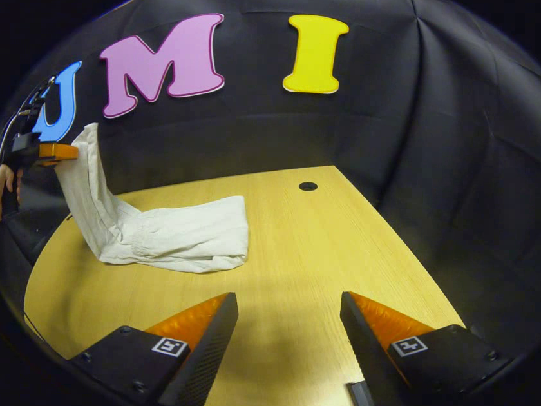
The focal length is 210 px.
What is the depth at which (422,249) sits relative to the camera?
0.58 meters

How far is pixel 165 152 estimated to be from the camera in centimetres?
56.5

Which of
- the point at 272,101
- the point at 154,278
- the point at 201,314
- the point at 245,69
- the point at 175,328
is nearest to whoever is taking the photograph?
the point at 175,328

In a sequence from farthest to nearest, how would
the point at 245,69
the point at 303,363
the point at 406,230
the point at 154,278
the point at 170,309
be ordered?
the point at 406,230 > the point at 245,69 > the point at 154,278 > the point at 170,309 > the point at 303,363

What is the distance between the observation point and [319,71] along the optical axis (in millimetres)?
449

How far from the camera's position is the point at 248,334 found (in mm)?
244

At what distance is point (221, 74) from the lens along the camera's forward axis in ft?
1.39

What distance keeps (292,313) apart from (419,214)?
1.944ft

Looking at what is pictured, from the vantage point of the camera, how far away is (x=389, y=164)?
641 millimetres

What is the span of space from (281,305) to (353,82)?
2.177ft

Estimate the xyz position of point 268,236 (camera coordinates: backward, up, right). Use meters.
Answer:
(-0.435, -0.080, -0.004)

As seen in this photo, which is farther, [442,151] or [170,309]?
[442,151]

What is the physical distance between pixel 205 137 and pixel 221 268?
16.60 inches

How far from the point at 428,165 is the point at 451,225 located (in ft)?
0.79

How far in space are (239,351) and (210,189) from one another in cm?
51.9

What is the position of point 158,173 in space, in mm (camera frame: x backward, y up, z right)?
(-617, 116, -381)

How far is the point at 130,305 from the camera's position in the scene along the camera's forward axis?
27.8 cm

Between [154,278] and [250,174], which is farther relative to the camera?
[250,174]

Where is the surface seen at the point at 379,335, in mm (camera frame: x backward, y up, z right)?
(-74, -77, 54)

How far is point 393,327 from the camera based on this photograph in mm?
77

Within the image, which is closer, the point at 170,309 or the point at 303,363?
the point at 303,363

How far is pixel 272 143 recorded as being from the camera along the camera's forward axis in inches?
24.34

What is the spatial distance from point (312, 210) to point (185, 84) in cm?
50.2
